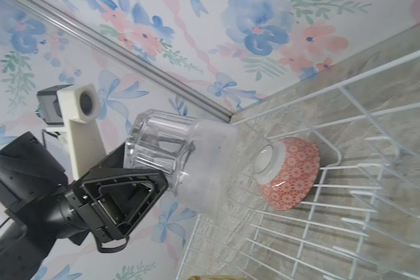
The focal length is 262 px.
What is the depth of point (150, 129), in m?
0.227
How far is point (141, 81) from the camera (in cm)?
83.8
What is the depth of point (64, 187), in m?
0.311
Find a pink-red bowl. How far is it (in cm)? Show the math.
Location: (289, 173)
Edges: (258, 185), (320, 159)
Apparent size = sqrt((320 - 258)**2 + (185 - 159)**2) = 67 px
True size ~ 9.6 cm
Distance = focal length * true size / apparent size = 262 * 9.6 / 67 = 37.5 cm
